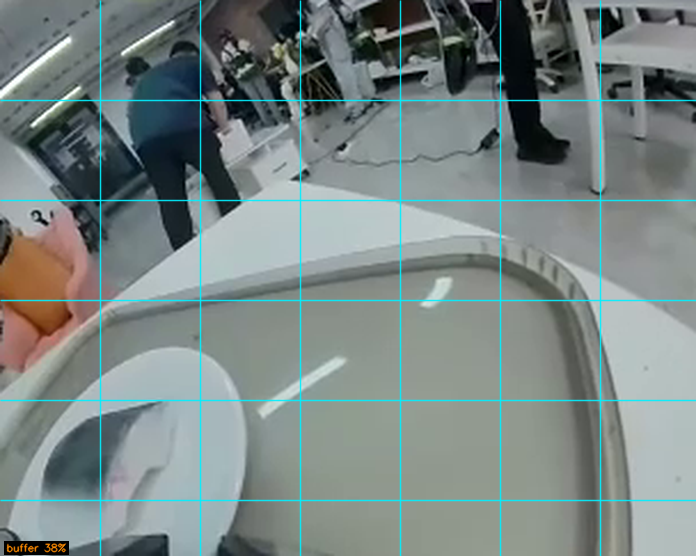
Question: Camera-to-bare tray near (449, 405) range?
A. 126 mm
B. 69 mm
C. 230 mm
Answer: A.

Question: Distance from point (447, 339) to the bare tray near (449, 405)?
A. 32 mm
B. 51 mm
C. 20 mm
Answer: A.

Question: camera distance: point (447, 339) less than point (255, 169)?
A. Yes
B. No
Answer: A.

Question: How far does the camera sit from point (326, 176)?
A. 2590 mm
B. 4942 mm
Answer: A.

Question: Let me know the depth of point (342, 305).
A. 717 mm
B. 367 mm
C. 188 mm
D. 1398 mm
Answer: C.

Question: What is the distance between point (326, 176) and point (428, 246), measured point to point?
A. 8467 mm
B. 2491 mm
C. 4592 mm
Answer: B.

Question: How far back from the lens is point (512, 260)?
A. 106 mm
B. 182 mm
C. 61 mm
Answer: B.

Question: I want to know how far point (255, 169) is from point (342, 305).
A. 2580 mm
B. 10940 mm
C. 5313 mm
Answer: A.

